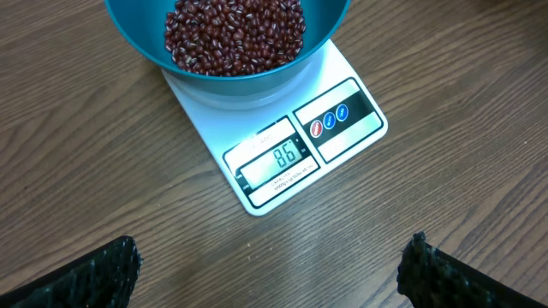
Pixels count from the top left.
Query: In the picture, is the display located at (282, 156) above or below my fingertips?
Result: above
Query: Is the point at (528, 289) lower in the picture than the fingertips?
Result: yes
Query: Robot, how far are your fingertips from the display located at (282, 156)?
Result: 5.9 in
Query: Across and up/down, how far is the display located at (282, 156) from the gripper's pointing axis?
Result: right: 0.3 in, down: 1.4 in
